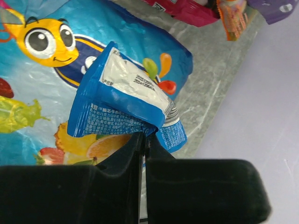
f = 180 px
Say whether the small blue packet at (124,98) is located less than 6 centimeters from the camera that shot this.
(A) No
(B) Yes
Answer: (A)
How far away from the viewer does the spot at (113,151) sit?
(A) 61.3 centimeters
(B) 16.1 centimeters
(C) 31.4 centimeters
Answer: (B)
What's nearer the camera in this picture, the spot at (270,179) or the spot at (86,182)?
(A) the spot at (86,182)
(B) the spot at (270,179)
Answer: (A)
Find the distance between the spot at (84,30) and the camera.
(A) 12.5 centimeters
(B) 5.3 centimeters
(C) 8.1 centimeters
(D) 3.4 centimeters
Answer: (A)
